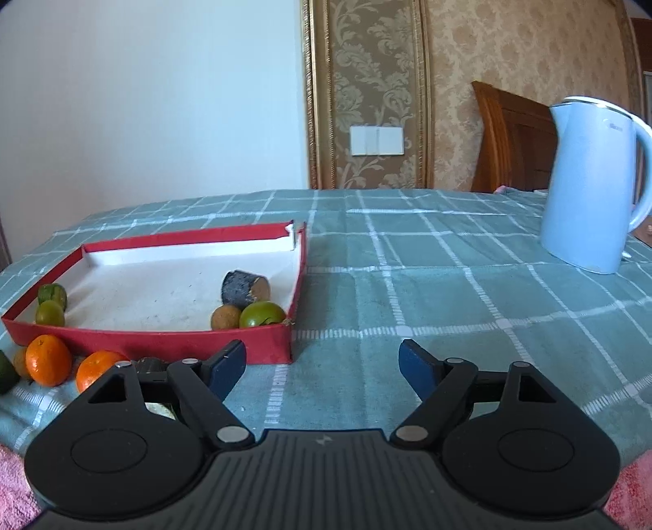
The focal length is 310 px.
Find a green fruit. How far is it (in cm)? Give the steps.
Location: (259, 313)
Opposite edges: (240, 316), (283, 310)
Size in pixels = sqrt((283 - 240)^2 + (316 - 310)^2) = 43 px
True size ≈ 3.1 cm
Depth = focal length * true size / size in pixels = 310 * 3.1 / 43 = 22.3 cm
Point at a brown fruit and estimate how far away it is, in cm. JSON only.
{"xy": [225, 317], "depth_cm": 21.2}
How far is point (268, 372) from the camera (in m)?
0.195
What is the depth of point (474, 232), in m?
0.413
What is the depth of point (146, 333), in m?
0.177
